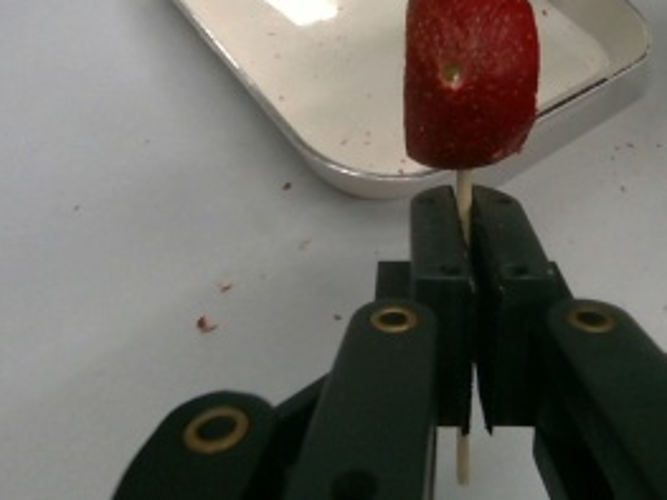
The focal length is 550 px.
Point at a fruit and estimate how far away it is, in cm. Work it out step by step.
Pixel: (472, 29)
Edge pixels: (404, 76), (536, 76)
Size in the image = 536 − 404 = 132 px
Physical size ≈ 2.0 cm
Depth = focal length × physical size / size in the image = 550 × 2.0 / 132 = 8.3 cm
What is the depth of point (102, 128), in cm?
15.9
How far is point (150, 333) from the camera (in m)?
0.127
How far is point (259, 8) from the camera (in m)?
0.199
